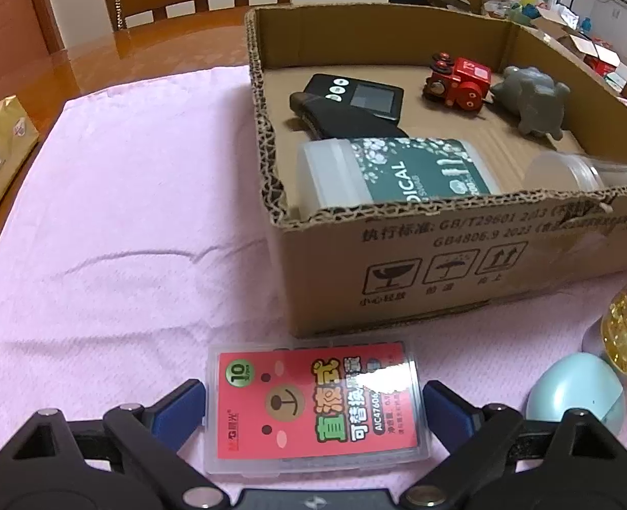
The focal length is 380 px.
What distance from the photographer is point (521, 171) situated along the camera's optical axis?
0.214 metres

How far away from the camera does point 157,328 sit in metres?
0.164

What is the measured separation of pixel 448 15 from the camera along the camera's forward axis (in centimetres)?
27.3

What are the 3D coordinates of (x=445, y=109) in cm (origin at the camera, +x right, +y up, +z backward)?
(9.7, 11.1, -25.8)

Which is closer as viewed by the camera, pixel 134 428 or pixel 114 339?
pixel 134 428

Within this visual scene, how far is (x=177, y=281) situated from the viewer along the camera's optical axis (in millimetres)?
180

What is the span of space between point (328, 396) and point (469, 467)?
76 millimetres

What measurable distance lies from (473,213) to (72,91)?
1.387ft

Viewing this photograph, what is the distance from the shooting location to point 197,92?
295 millimetres

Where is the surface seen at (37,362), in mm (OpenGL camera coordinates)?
(-142, -50, -150)

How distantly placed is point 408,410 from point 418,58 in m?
0.303

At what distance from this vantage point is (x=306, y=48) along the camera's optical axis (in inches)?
11.23

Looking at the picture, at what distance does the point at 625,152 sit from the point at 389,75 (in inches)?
7.83

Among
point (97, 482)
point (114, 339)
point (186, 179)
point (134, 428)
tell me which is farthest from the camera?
point (186, 179)

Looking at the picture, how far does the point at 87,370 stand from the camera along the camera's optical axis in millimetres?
150

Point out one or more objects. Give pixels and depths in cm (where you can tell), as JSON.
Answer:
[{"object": "green-labelled bottle", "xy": [396, 170], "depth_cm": 14.7}, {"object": "red toy train", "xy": [459, 83], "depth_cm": 24.0}, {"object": "clear jar", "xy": [583, 170]}, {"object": "red bear label", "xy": [316, 403], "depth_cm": 13.2}, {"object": "cardboard box", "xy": [496, 264], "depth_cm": 13.9}]

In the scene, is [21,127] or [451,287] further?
[21,127]

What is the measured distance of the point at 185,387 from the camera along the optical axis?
12.3cm
